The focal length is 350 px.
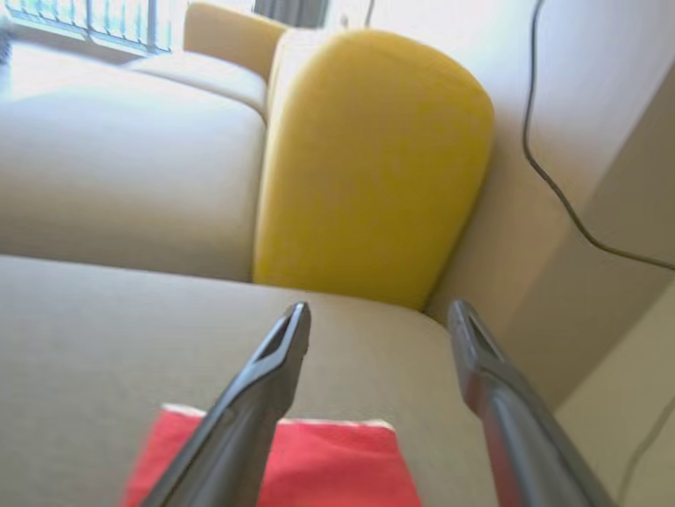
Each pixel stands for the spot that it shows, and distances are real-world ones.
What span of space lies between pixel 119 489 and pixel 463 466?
9.79 inches

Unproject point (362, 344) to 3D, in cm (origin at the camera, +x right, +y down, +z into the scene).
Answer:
(2.9, 10.4, 38.9)

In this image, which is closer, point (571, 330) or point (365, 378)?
point (365, 378)

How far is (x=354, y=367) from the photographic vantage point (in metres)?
0.351

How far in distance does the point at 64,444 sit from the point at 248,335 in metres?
0.163

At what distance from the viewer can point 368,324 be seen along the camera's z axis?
0.431m

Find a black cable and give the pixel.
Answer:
(576,218)

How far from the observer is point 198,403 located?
10.68 inches

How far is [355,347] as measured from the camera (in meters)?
0.381

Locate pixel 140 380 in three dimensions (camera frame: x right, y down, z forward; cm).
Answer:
(-15.4, 10.0, 27.9)

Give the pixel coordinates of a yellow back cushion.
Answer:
(373, 162)

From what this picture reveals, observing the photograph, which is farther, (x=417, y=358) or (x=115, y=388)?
(x=417, y=358)

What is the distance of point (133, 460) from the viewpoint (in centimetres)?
22.3

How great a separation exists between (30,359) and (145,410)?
0.336ft

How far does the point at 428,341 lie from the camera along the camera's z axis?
430mm

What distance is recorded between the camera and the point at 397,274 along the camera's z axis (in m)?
0.545

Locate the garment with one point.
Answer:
(316,458)

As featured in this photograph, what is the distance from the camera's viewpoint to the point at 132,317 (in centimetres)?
34.6

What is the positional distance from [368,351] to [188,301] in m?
0.202

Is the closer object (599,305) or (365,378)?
(365,378)
